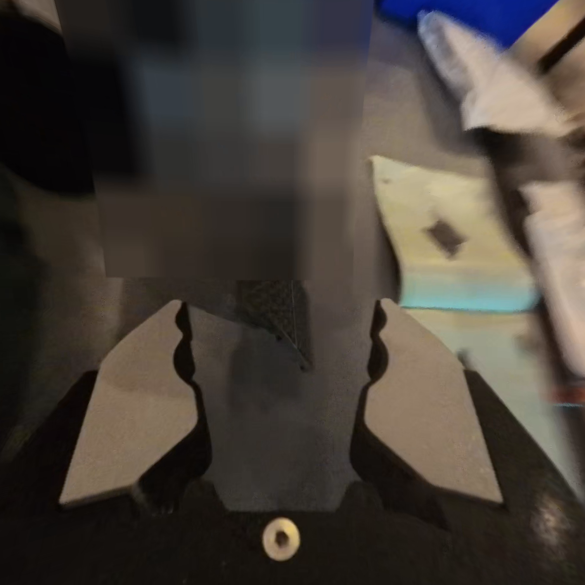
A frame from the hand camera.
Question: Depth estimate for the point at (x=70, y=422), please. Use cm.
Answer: 6.8 cm

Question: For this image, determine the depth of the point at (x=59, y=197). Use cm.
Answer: 25.1 cm

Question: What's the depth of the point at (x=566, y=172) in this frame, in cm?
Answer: 53.4 cm

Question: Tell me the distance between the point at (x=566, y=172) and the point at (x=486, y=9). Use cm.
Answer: 27.9 cm

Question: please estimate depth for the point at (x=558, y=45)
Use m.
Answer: 1.999 m

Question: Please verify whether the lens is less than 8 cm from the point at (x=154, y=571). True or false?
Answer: True

